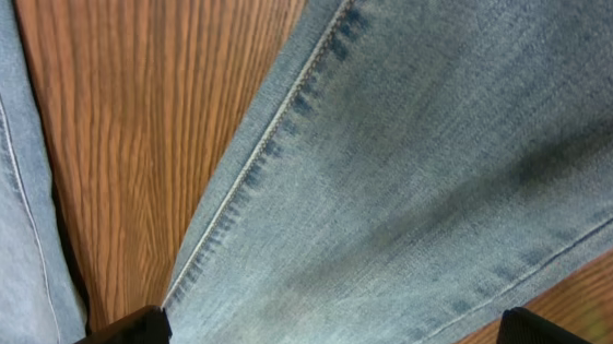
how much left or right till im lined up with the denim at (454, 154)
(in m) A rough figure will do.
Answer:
Something like 0.05m to the right.
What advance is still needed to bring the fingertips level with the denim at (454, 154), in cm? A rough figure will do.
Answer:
Roughly 6cm.
